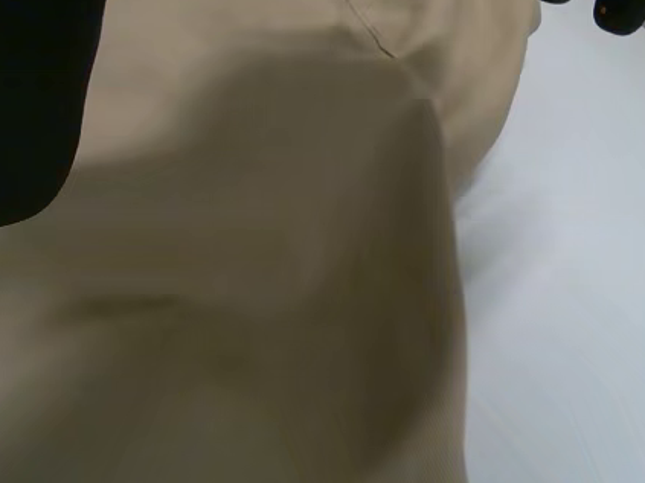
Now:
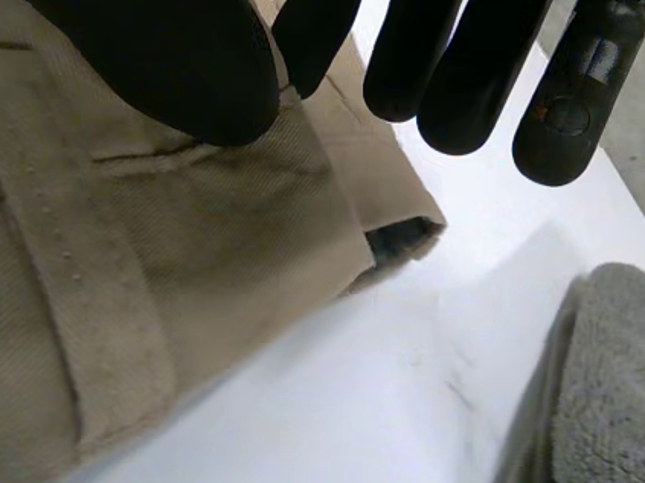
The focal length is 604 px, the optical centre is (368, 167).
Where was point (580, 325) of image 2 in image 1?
out of view
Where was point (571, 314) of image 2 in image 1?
out of view
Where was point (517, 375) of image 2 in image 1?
out of view
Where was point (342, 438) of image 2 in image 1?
out of view
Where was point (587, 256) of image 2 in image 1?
out of view
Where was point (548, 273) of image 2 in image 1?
out of view
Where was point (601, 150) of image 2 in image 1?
out of view
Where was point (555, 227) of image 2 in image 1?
out of view
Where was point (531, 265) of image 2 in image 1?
out of view
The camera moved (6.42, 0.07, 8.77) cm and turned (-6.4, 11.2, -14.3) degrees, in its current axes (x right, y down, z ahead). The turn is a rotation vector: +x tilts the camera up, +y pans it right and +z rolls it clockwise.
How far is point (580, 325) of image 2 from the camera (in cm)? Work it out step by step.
In image 1: out of view, so can't triangulate
Depth by eye ≈ 28.4 cm
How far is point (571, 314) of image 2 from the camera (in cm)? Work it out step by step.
In image 1: out of view, so can't triangulate
Depth by eye ≈ 34.0 cm
